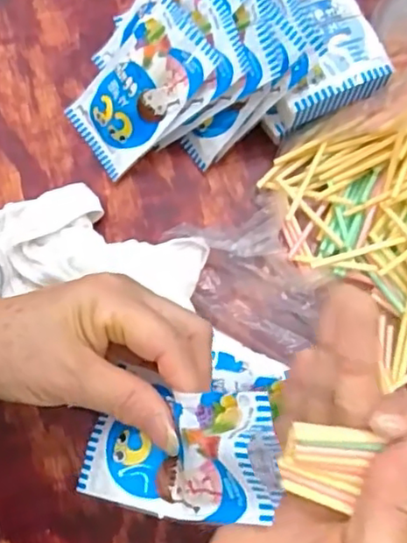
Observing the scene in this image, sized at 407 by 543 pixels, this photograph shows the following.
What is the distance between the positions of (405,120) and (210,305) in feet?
0.539

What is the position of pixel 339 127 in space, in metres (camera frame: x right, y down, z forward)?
(0.086, -0.091, 0.387)

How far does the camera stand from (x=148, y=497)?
0.919ft

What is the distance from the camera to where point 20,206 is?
1.282 ft

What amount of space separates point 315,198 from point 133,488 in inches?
8.05

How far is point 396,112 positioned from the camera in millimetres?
375

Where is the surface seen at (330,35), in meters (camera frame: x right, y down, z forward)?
(0.077, -0.144, 0.372)

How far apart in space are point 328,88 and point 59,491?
0.285m

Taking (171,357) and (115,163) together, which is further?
(115,163)

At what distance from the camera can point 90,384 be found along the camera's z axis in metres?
0.280

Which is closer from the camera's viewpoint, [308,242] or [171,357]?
[171,357]

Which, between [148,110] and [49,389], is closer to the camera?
[49,389]

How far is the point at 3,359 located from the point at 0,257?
0.379 feet

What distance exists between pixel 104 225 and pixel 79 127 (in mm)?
72

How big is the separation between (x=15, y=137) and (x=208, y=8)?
0.155 meters

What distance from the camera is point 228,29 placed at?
0.372 m

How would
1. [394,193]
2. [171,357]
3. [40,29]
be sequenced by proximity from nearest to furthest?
1. [171,357]
2. [394,193]
3. [40,29]

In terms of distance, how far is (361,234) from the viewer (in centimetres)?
38.4

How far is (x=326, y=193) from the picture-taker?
1.266 ft

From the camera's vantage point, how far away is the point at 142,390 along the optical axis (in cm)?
28.4

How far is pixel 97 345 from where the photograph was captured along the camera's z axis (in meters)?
0.284

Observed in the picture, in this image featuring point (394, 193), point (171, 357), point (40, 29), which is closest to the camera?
point (171, 357)

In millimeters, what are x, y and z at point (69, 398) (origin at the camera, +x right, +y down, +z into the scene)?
(-61, 57, 281)
